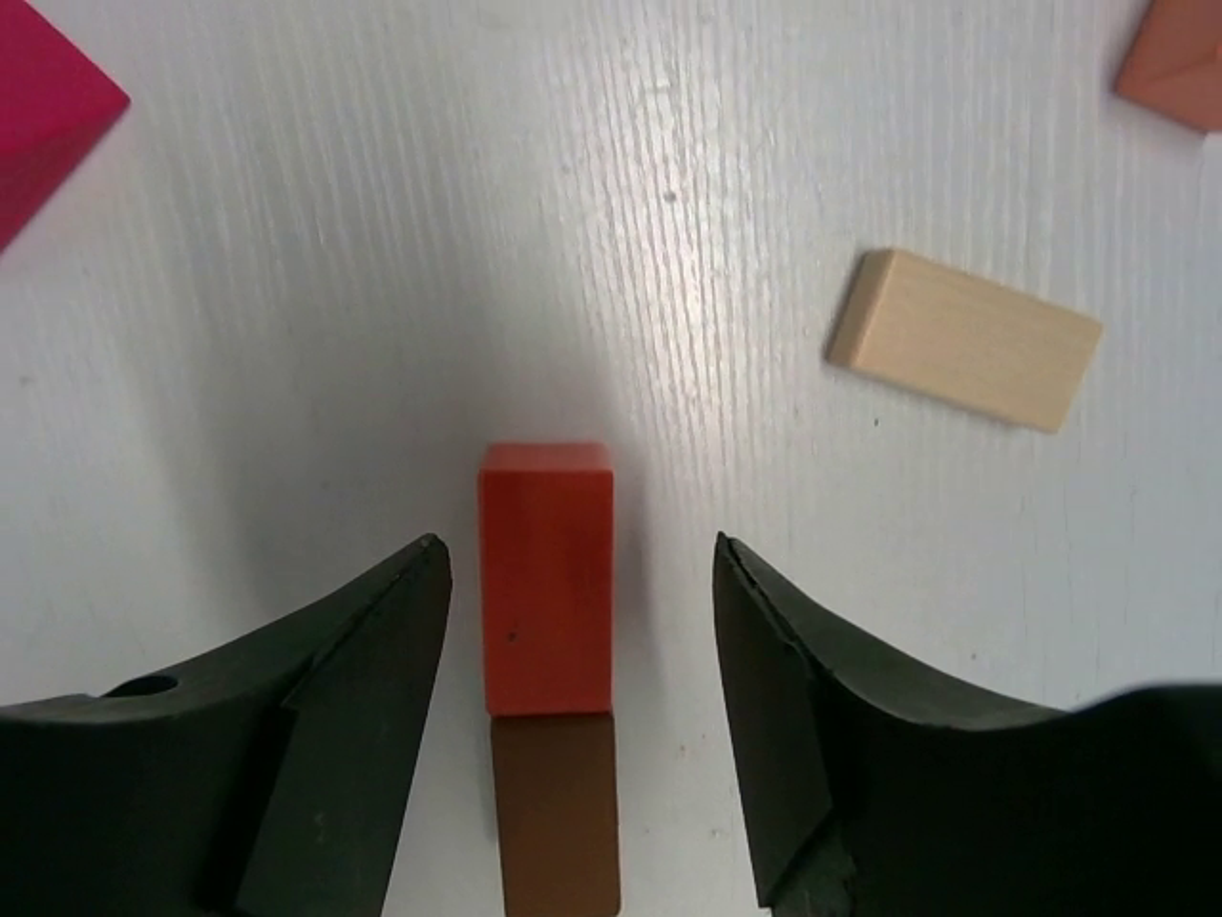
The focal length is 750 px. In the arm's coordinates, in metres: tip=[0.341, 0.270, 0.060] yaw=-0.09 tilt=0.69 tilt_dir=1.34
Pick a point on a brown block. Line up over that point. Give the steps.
Brown block: at (556, 812)
Going straight down, the gripper lands at: (573, 529)
Offset right in the image ≈ -0.005 m
Offset up in the image ≈ -0.072 m
Image right, in the arm's axes = (cos(yaw), sin(yaw)) = (cos(-0.09), sin(-0.09)) = (0.996, -0.090)
Image up, in the arm's axes = (-sin(yaw), cos(yaw)) = (0.090, 0.996)
Move = offset right × image right + offset up × image up = -0.005 × (0.996, -0.090) + (-0.072) × (0.090, 0.996) = (-0.011, -0.071) m
Goal = tip + move = (0.341, 0.270) + (-0.011, -0.071) = (0.330, 0.199) m
Distance to move = √((-0.011)² + (-0.071)²) = 0.072 m
Lined up already (within 0.02 m)? 0.072 ≥ 0.02, so no
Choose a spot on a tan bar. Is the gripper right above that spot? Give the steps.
Tan bar: at (965, 339)
Going straight down, the gripper lands at: (573, 529)
Offset right in the image ≈ 0.095 m
Offset up in the image ≈ 0.042 m
Image right, in the arm's axes = (cos(yaw), sin(yaw)) = (cos(-0.09), sin(-0.09)) = (0.996, -0.090)
Image up, in the arm's axes = (-sin(yaw), cos(yaw)) = (0.090, 0.996)
Move = offset right × image right + offset up × image up = 0.095 × (0.996, -0.090) + 0.042 × (0.090, 0.996) = (0.098, 0.033) m
Goal = tip + move = (0.341, 0.270) + (0.098, 0.033) = (0.439, 0.303) m
Distance to move = √(0.098² + 0.033²) = 0.103 m
Lined up (within 0.02 m)? 0.103 ≥ 0.02, so no
